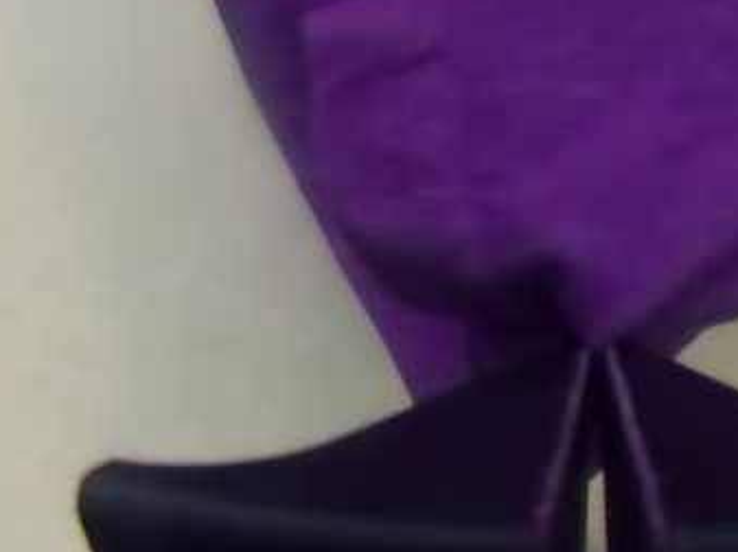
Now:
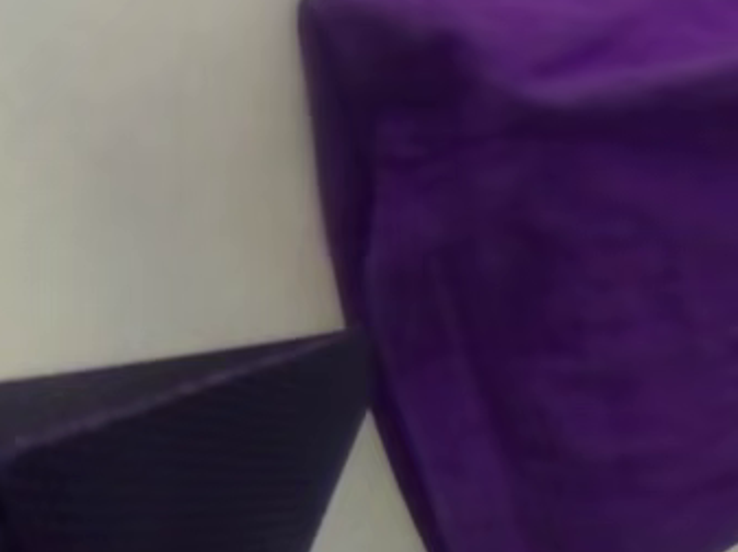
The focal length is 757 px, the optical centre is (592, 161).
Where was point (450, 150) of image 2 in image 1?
out of view
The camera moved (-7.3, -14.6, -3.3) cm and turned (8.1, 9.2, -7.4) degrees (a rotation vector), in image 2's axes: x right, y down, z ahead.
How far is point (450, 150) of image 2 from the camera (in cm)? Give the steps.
Match in image 1: out of view, so can't triangulate
Depth ≈ 20.3 cm
